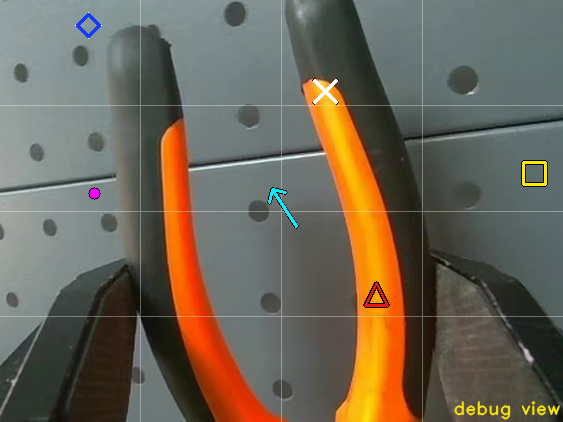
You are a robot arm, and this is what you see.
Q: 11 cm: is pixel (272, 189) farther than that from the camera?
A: Yes
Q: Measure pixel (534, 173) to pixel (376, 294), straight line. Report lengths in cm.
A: It's about 5.7 cm.
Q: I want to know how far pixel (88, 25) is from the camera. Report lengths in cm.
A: That's 14.9 cm.
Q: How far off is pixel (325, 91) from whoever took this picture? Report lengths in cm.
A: Pixel (325, 91) sits about 8.6 cm away.
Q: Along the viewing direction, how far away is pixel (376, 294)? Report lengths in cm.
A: I'd say 8.5 cm.
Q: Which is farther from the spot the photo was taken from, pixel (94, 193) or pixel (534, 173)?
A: It's pixel (94, 193).
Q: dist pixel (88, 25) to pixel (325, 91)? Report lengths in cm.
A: Close to 9.6 cm.
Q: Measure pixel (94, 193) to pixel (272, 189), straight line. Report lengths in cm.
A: It's about 6.0 cm.
